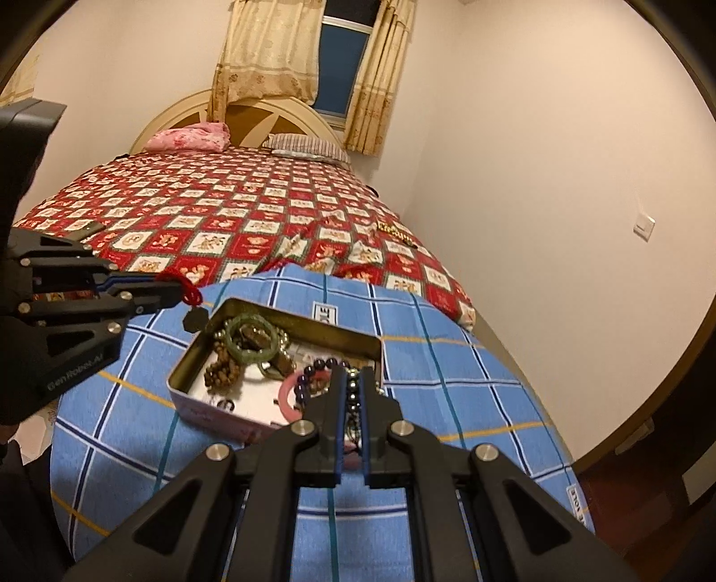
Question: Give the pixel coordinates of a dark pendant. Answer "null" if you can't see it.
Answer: column 195, row 319

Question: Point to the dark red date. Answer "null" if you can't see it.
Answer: null

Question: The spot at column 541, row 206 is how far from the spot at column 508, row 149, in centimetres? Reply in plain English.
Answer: Straight line: 45.7 centimeters.

